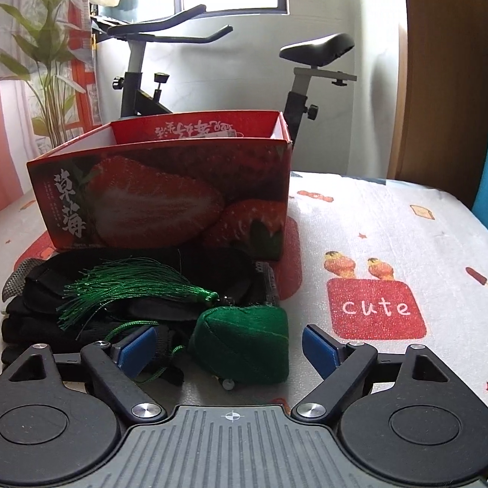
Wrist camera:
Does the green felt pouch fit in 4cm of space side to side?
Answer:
No.
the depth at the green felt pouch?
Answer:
16.7cm.
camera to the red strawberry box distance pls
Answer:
26.7cm.
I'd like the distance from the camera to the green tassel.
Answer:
20.6cm.
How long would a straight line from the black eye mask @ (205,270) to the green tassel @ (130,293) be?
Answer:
6.5cm.
